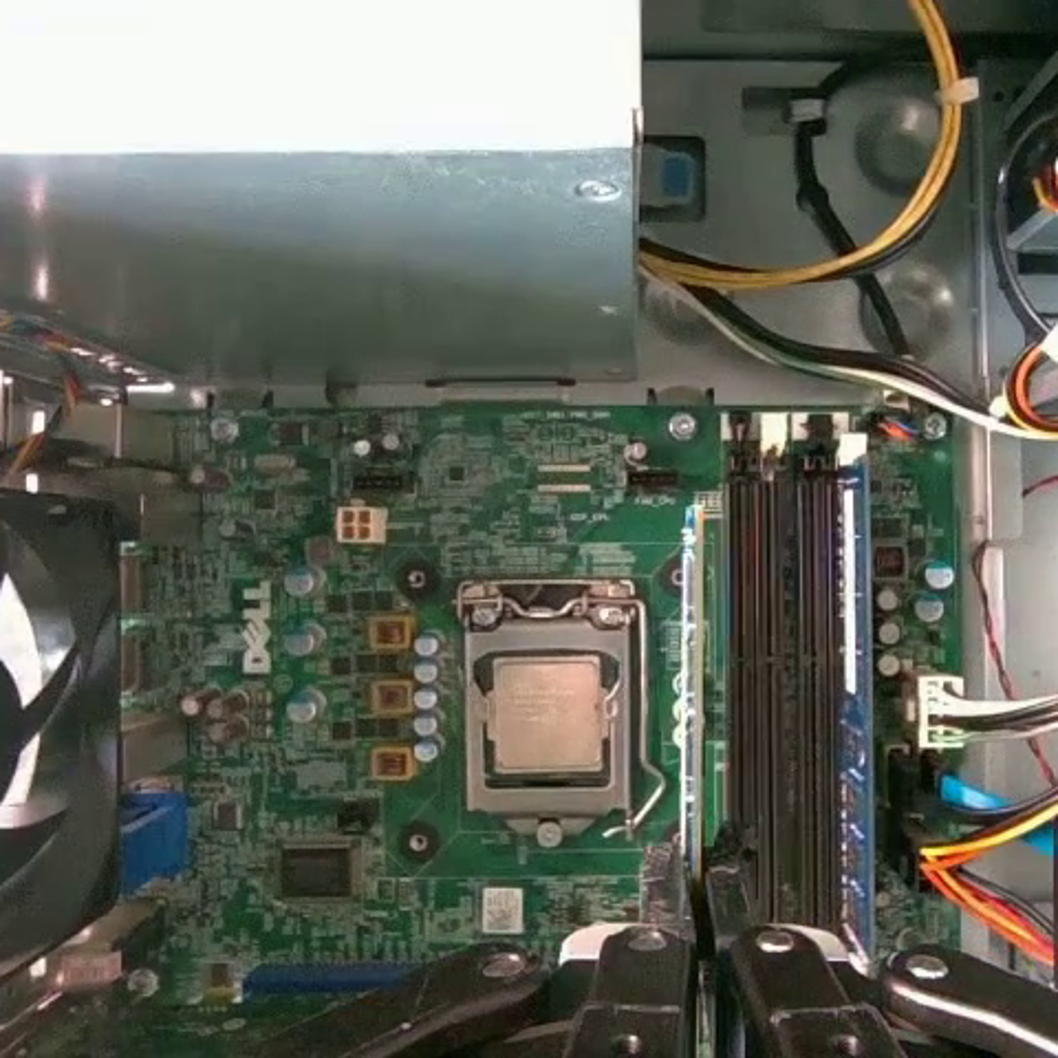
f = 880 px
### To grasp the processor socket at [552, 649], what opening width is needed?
4.9 centimetres.

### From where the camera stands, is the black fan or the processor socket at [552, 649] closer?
The black fan.

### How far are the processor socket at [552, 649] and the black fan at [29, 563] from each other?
12.5 centimetres.

